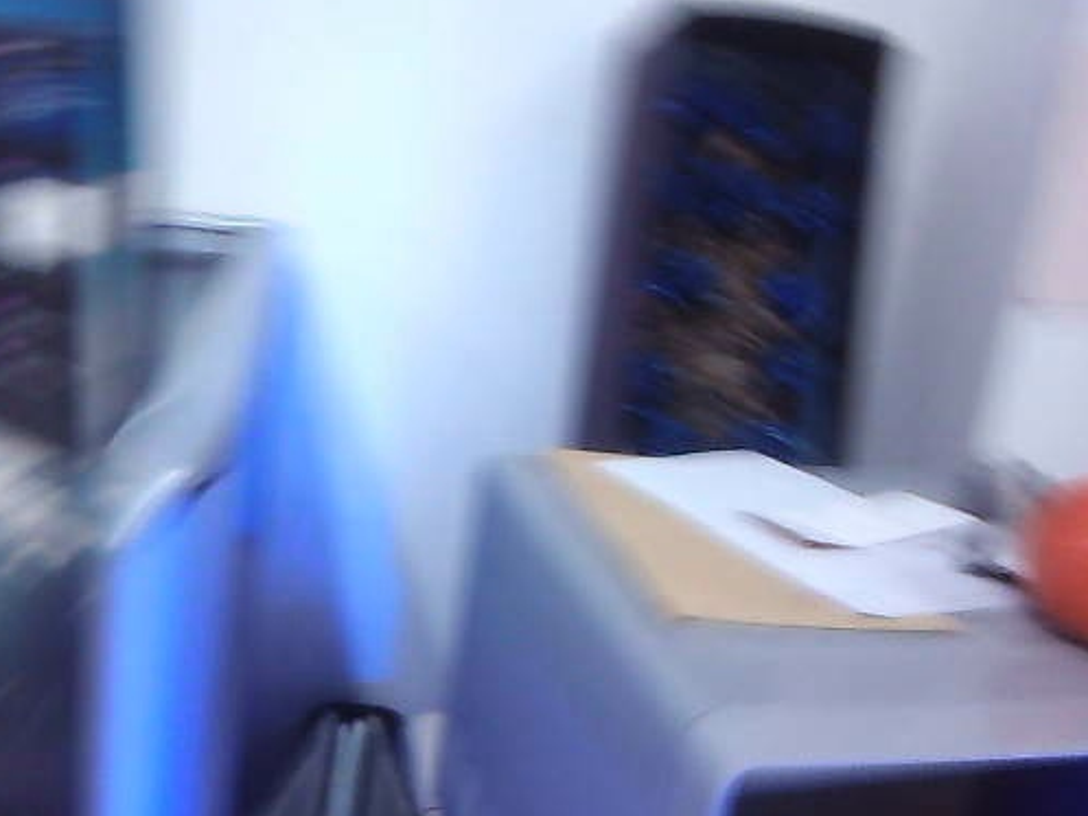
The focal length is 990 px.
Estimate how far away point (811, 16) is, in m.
0.863
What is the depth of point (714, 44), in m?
0.870
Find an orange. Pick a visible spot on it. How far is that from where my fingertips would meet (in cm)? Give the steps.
Where the fingertips would meet: at (351, 732), depth ≈ 9.5 cm
Orange: at (1082, 561), depth ≈ 42.9 cm
Forward = object depth - fingertip depth = 42.9 - 9.5 = 33.4 cm
Right of the fingertips ≈ 28.2 cm
Down from the fingertips ≈ 5.9 cm
Total distance = √(forward² + right² + down²) = √(33.4² + 28.2² + 5.9²) = 44.1 cm
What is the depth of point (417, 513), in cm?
98.9
